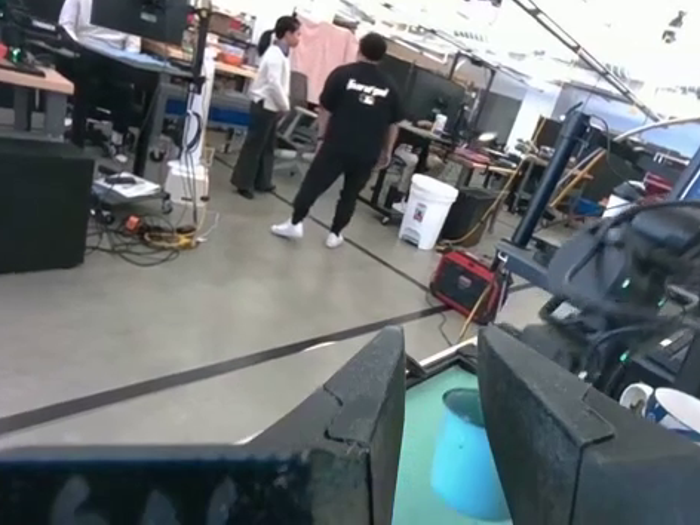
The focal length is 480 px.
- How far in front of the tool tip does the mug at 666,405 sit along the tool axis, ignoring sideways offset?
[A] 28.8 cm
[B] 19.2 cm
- [A]
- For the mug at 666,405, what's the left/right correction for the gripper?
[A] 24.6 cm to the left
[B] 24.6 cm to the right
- [B]
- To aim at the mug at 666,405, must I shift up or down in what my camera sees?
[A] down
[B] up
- [A]
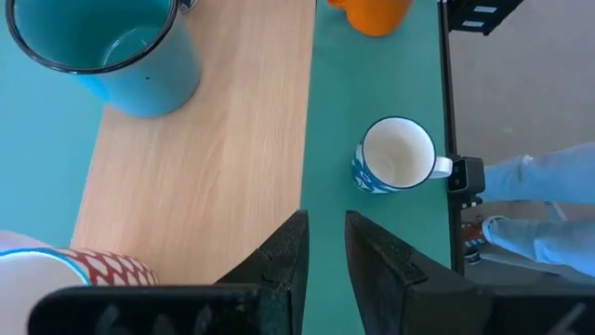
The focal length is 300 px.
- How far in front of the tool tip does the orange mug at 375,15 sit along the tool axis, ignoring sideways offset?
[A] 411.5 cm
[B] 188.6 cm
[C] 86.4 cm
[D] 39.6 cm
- [D]
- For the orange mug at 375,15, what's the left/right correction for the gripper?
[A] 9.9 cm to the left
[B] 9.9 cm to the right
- [B]
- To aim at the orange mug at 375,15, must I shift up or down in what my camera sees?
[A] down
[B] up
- [B]
